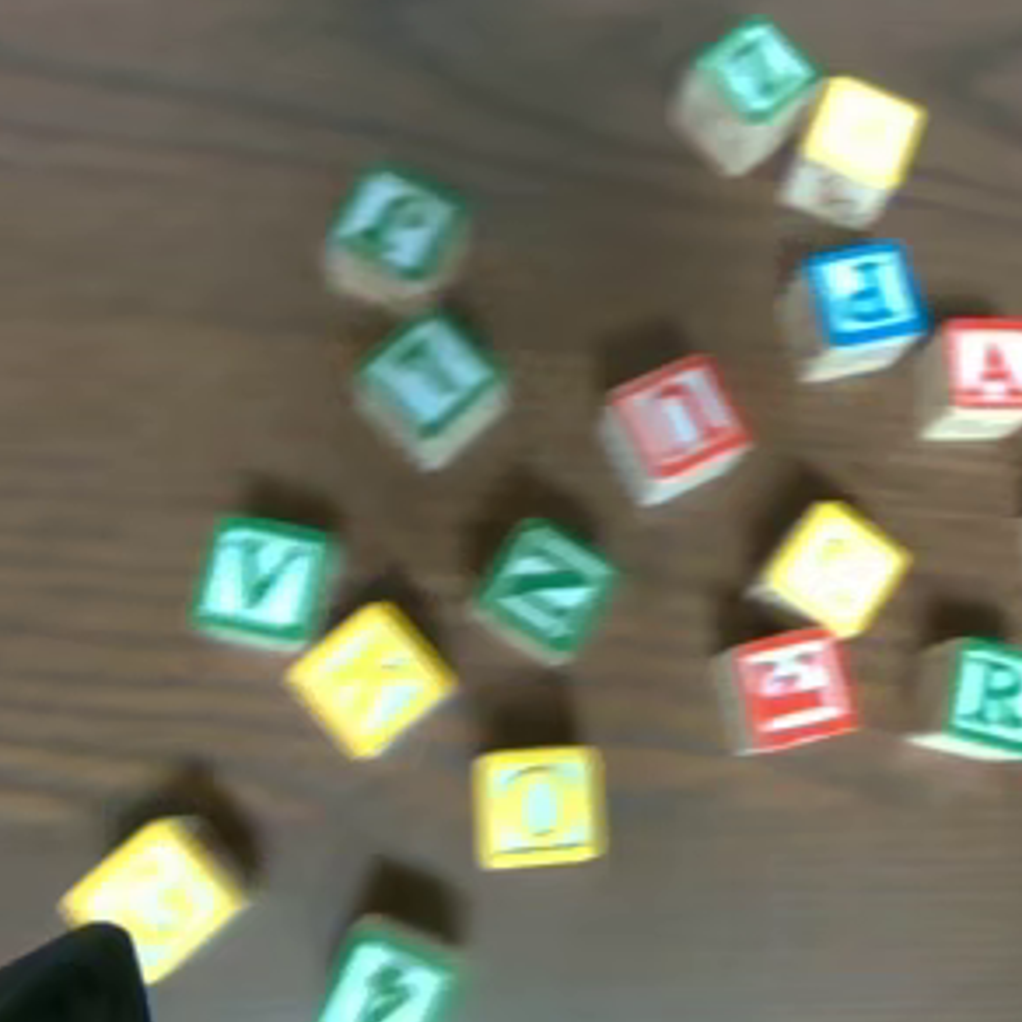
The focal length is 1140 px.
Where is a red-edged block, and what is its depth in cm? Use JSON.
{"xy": [782, 677], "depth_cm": 31.6}
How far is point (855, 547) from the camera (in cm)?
32.6
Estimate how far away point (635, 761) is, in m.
0.335
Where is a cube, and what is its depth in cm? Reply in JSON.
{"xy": [393, 988], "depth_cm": 28.6}
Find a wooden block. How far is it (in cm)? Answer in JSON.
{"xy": [159, 887], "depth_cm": 28.0}
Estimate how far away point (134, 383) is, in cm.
33.0
